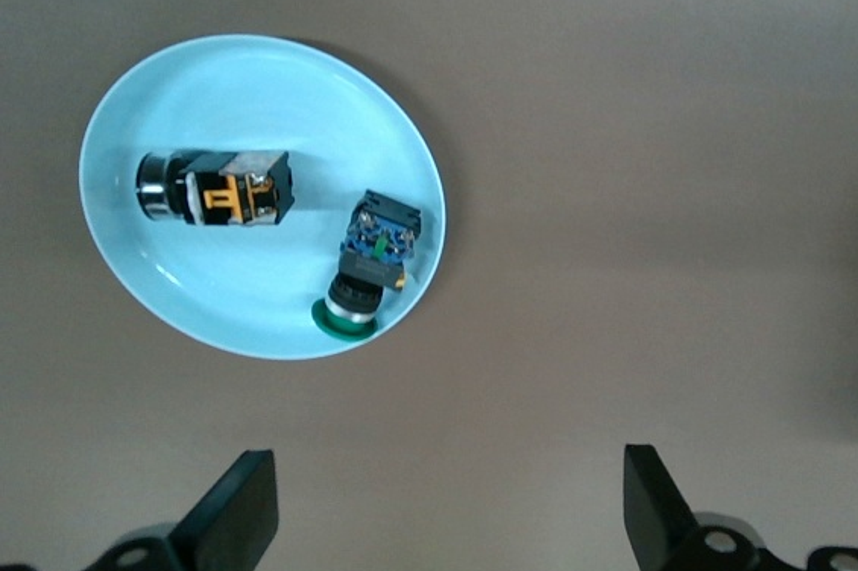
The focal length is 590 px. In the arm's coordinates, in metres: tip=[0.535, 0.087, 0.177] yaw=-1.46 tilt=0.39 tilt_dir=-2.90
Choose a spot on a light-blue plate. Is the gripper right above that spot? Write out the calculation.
Light-blue plate: pixel (258, 69)
Going straight down, the gripper lands at: (452, 194)
Offset right in the picture ≈ -0.093 m
Offset up in the picture ≈ 0.073 m
Picture right, in the arm's axes = (cos(yaw), sin(yaw)) = (cos(-1.46), sin(-1.46)) = (0.111, -0.994)
Picture up, in the arm's axes = (-sin(yaw), cos(yaw)) = (0.994, 0.111)
Move = offset right × picture right + offset up × picture up = -0.093 × (0.111, -0.994) + 0.073 × (0.994, 0.111) = (0.062, 0.101) m
Goal = tip + move = (0.535, 0.087) + (0.062, 0.101) = (0.597, 0.188) m
Length of the move = √(0.062² + 0.101²) = 0.119 m
Lined up (within 0.02 m)? 0.119 ≥ 0.02, so no
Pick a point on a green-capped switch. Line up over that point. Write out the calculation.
Green-capped switch: pixel (366, 268)
Going straight down, the gripper lands at: (452, 194)
Offset right in the picture ≈ -0.046 m
Offset up in the picture ≈ -0.026 m
Picture right, in the arm's axes = (cos(yaw), sin(yaw)) = (cos(-1.46), sin(-1.46)) = (0.111, -0.994)
Picture up, in the arm's axes = (-sin(yaw), cos(yaw)) = (0.994, 0.111)
Move = offset right × picture right + offset up × picture up = -0.046 × (0.111, -0.994) + (-0.026) × (0.994, 0.111) = (-0.031, 0.043) m
Goal = tip + move = (0.535, 0.087) + (-0.031, 0.043) = (0.504, 0.130) m
Length of the move = √((-0.031)² + 0.043²) = 0.053 m
Lined up before the move (within 0.02 m)? 0.053 ≥ 0.02, so no
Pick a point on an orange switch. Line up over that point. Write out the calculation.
Orange switch: pixel (220, 187)
Going straight down, the gripper lands at: (452, 194)
Offset right in the picture ≈ -0.110 m
Offset up in the picture ≈ 0.024 m
Picture right, in the arm's axes = (cos(yaw), sin(yaw)) = (cos(-1.46), sin(-1.46)) = (0.111, -0.994)
Picture up, in the arm's axes = (-sin(yaw), cos(yaw)) = (0.994, 0.111)
Move = offset right × picture right + offset up × picture up = -0.110 × (0.111, -0.994) + 0.024 × (0.994, 0.111) = (0.012, 0.112) m
Goal = tip + move = (0.535, 0.087) + (0.012, 0.112) = (0.547, 0.199) m
Length of the move = √(0.012² + 0.112²) = 0.113 m
Lined up before the move (within 0.02 m)? 0.113 ≥ 0.02, so no
